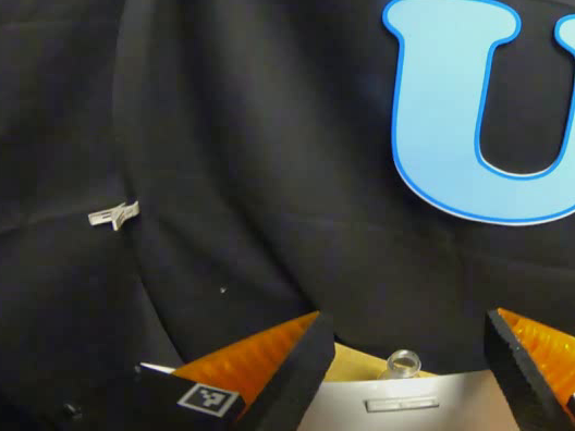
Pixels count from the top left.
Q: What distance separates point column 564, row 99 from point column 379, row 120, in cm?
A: It comes to 23.1 centimeters.
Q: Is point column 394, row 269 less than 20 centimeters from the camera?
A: no
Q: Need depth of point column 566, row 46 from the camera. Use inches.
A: It's about 9.6 inches away.
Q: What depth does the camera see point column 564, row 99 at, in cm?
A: 27.3 centimeters, roughly.
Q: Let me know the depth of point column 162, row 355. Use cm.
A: About 77.8 centimeters.
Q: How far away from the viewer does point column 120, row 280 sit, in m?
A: Roughly 0.697 meters from the viewpoint.
